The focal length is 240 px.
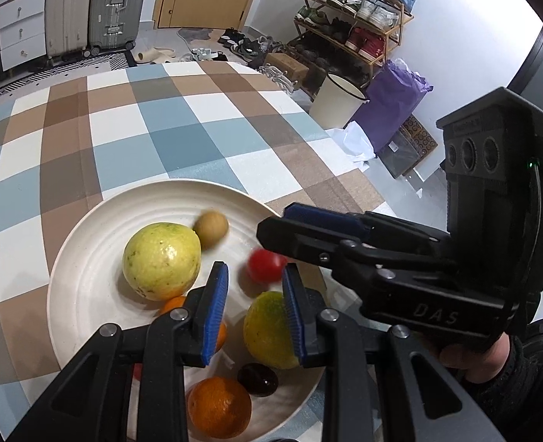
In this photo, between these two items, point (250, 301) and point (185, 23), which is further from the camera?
point (185, 23)

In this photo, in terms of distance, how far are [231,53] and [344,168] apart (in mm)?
1776

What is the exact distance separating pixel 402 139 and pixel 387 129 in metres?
0.16

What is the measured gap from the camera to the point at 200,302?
0.271 ft

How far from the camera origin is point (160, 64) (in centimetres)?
33.4

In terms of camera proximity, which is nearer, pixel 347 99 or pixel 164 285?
pixel 164 285

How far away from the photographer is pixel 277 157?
0.30 meters

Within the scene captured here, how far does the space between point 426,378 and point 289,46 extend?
1.95 m

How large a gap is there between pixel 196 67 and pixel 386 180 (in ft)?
4.45

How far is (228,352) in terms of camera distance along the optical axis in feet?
0.54

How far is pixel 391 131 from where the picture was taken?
128.4 centimetres

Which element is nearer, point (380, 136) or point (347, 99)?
point (347, 99)

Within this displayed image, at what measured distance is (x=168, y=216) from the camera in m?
0.19

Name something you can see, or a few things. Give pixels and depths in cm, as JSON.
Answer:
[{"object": "dark plum", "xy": [258, 379], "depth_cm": 13.6}, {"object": "white plate", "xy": [81, 275], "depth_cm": 13.6}, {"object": "blurred red tomato", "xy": [265, 265], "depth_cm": 18.1}, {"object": "green-yellow citrus", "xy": [268, 331], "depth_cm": 14.0}, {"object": "large yellow guava", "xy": [161, 261], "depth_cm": 13.0}]

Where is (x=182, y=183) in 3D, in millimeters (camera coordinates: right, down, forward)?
(-78, -32, 195)

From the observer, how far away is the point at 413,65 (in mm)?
1115

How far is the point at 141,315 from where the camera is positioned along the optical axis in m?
0.15

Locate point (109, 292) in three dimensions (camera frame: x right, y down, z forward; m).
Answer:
(-0.124, 0.058, 0.148)
